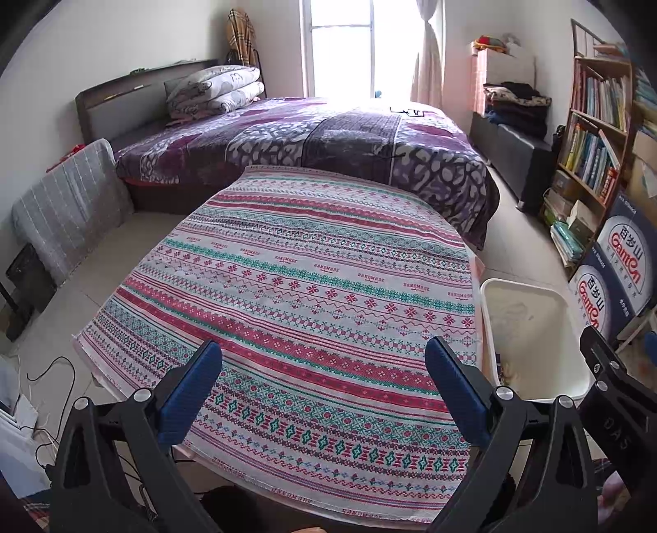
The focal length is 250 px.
How far back from the lens is the point at (169,388)? (in millimetres) Return JSON.

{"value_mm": 71}

How long would a straight line from the point at (287,382) to the point at (315,109) be? (in millimetres) Return JSON.

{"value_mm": 1309}

How far is the point at (160,349) located from the point at (305,84)? (in millimetres) Return JSON.

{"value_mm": 2885}

Assess if the point at (305,84) is at a larger distance from the camera than the point at (162,179). Return JSON.

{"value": true}

